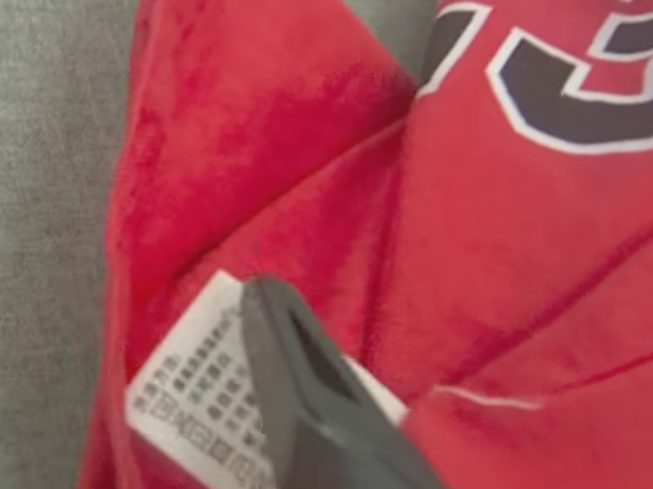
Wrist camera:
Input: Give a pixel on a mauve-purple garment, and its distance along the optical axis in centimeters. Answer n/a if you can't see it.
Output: n/a
Input: How far away from the viewer does the garment at (628, 198) sit? Answer n/a if you can't see it.
Output: around 15.7 centimetres
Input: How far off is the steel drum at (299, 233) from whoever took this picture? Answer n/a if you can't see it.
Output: n/a
Input: Quick one: depth of the point at (634, 308)?
Output: around 13.9 centimetres
